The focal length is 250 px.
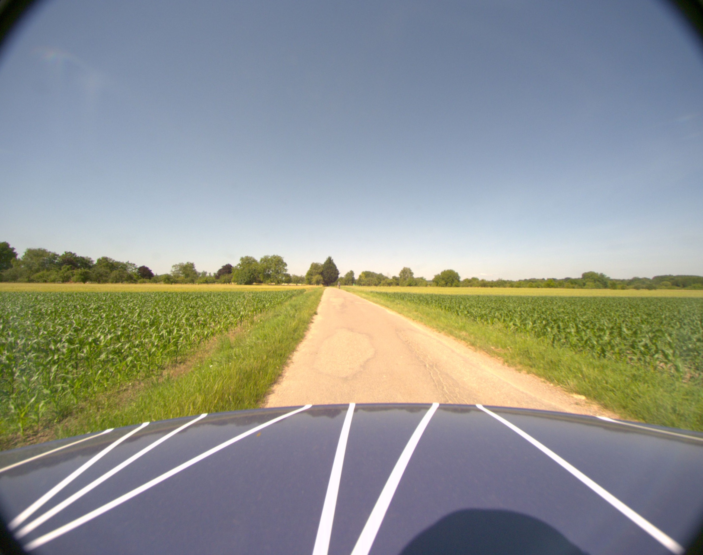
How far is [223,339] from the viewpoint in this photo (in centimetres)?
719

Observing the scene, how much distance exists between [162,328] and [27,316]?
8.02 metres

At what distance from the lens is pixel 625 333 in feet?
29.6

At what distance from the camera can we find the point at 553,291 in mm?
47659

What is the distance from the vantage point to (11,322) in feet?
30.8

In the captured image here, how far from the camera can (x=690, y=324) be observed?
11.0 metres

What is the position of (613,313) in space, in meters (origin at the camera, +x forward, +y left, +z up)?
(15.47, -16.32, -2.09)

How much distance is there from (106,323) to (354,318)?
8.42 metres

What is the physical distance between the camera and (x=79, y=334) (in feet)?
24.8

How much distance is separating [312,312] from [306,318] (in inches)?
86.8

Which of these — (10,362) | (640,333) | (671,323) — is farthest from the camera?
(671,323)

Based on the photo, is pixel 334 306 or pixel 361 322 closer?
pixel 361 322

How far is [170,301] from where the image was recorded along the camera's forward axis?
18.7 meters

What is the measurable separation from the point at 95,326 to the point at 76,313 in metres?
6.12

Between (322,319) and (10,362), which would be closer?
(10,362)

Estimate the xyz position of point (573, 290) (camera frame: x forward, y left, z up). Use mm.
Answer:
(49475, -44268, -2156)

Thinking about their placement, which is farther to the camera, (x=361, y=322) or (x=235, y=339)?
(x=361, y=322)

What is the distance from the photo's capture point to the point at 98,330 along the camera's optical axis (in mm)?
7218

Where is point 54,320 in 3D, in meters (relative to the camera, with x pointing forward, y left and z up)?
(8.84, 10.67, -1.46)

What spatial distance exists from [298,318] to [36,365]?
18.2ft

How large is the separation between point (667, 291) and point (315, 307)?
76584 mm

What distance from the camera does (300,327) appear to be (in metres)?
7.59

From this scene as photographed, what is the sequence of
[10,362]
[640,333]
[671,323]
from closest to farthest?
[10,362] < [640,333] < [671,323]
